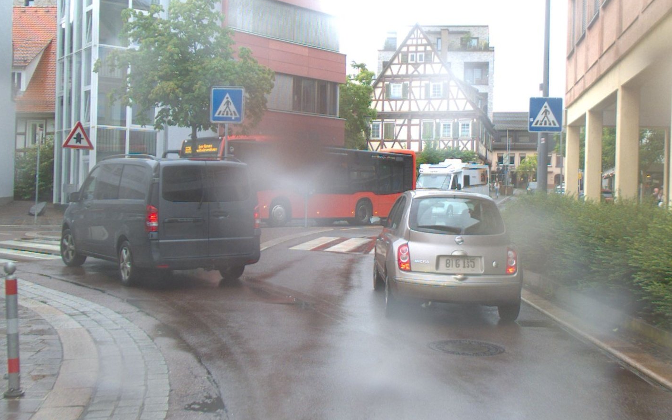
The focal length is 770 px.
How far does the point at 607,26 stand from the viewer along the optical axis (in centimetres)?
1481

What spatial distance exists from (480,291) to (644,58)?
5287mm

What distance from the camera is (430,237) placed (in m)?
8.79

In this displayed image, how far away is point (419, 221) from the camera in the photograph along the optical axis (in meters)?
8.77

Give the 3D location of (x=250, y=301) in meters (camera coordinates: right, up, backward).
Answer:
(-1.13, -1.17, -10.34)

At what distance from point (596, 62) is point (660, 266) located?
9.78 meters

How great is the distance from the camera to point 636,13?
12190mm

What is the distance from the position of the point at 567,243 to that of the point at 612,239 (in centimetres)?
162

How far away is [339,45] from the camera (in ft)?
121

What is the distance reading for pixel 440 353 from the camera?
855 cm

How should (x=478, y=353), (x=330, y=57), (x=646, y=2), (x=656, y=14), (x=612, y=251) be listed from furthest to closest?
(x=330, y=57) > (x=646, y=2) > (x=656, y=14) > (x=612, y=251) > (x=478, y=353)

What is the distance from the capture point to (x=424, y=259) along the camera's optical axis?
872 centimetres

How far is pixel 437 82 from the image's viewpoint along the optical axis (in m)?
58.9

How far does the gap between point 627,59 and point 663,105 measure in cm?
353

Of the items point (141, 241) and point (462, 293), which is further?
point (141, 241)

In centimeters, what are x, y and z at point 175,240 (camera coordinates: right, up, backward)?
(-227, -41, -1104)

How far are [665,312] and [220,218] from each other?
6272 millimetres

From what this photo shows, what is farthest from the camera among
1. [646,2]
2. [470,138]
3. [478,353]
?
[470,138]

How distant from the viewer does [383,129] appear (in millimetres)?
60790

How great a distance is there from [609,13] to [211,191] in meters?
8.65

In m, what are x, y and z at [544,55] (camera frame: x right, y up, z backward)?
(3.67, 2.59, -13.23)

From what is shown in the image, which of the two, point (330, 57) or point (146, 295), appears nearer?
point (146, 295)

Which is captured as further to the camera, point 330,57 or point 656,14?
point 330,57
